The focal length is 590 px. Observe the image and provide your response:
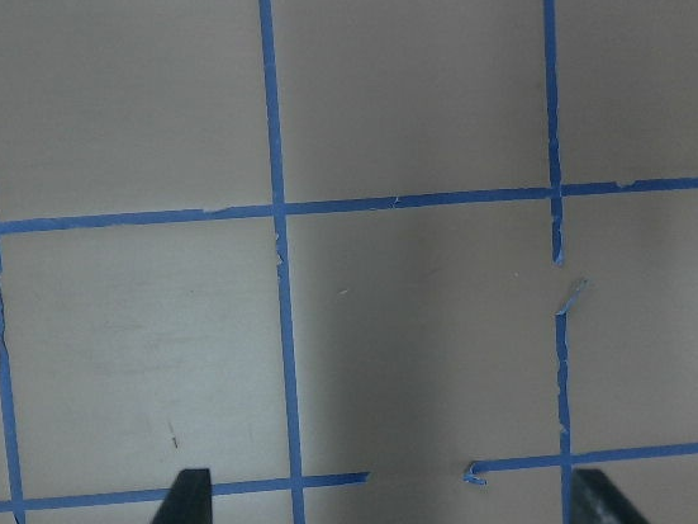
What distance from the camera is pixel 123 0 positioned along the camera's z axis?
0.486m

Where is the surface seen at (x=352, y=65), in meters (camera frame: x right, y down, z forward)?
(0.003, -0.167, 0.500)

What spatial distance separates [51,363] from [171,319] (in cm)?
10.9

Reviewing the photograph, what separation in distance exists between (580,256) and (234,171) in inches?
12.23

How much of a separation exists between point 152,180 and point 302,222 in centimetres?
13.1

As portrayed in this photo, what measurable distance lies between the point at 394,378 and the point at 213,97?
28.7 centimetres

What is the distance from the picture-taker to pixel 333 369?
51.1 cm

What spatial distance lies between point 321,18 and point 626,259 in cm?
33.8

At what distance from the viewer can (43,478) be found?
0.500 metres

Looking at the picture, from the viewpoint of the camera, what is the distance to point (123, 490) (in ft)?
1.654

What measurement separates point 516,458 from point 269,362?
0.779 ft

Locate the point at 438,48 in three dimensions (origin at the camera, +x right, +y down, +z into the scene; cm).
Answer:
(7.7, -18.2, 50.3)

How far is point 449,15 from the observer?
502mm

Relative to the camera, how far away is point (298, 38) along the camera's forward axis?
0.496 m

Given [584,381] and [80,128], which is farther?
[584,381]

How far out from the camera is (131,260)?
19.55 inches

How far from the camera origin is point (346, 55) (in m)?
0.499

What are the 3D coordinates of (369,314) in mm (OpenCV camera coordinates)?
(18, 45, 511)

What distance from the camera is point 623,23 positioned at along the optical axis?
0.511 metres
